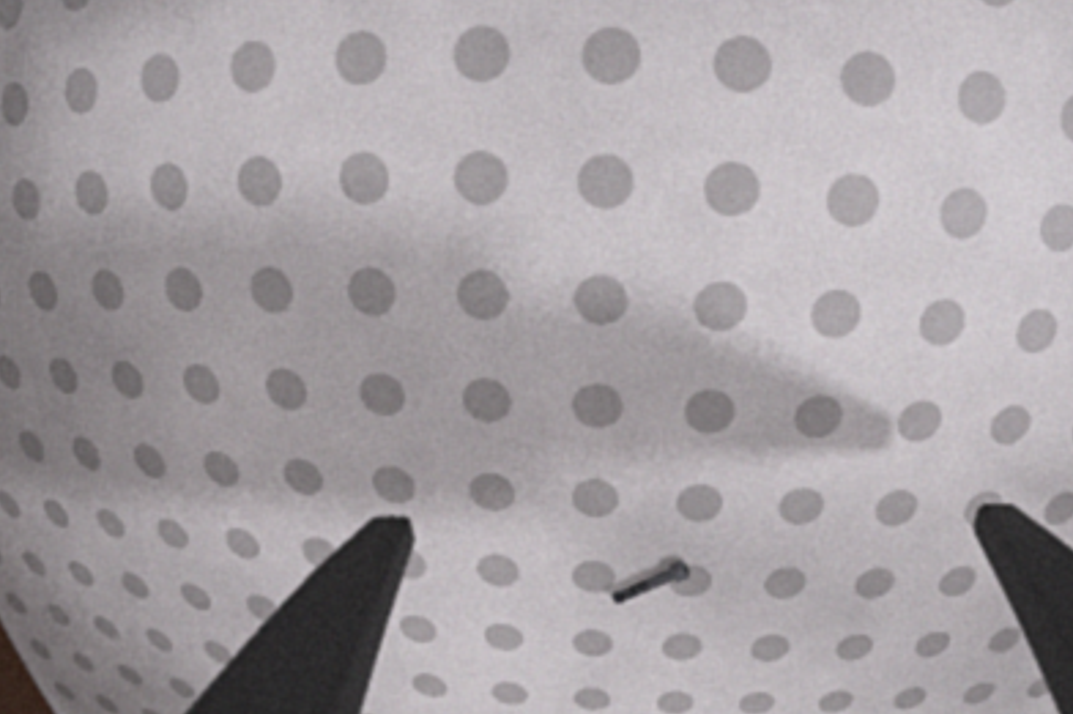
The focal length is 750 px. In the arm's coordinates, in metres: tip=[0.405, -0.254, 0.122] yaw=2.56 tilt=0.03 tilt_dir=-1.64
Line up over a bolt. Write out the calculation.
Bolt: pixel (652, 584)
Where the gripper would land: (693, 449)
Offset right in the image ≈ -0.008 m
Offset up in the image ≈ -0.033 m
Image right, in the arm's axes = (cos(yaw), sin(yaw)) = (cos(2.56), sin(2.56)) = (-0.836, 0.549)
Image up, in the arm's axes = (-sin(yaw), cos(yaw)) = (-0.549, -0.836)
Move = offset right · image right + offset up · image up = -0.008 · (-0.836, 0.549) + (-0.033) · (-0.549, -0.836) = (0.025, 0.023) m
New position = tip + move = (0.405, -0.254) + (0.025, 0.023) = (0.430, -0.231) m
Distance to move = √(0.025² + 0.023²) = 0.034 m
Lined up before moving (within 0.02 m)? 0.034 ≥ 0.02, so no
